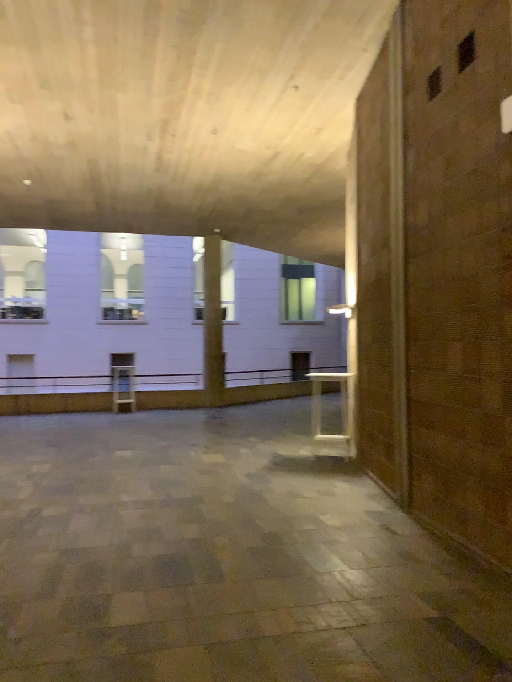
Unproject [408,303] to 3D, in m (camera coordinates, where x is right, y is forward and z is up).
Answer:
(1.31, 4.86, 0.26)

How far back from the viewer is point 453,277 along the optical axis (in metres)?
4.30

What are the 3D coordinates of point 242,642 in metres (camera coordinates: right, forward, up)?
(-0.06, 2.87, -1.56)

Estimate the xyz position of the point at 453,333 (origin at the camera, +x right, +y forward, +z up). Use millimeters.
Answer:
(1502, 4297, 4)

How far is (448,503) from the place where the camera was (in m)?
4.32

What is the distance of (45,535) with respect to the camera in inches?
177

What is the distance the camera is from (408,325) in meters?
4.87

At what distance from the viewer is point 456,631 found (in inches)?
117

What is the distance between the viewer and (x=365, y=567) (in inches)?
151

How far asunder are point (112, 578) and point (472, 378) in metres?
2.83

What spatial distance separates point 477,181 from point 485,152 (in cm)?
20

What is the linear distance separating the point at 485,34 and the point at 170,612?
4.26 m

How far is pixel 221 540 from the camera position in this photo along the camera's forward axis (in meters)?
4.36

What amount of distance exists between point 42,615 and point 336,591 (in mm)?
1705

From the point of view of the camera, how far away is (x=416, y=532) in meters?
4.53

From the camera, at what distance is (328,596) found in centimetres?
338
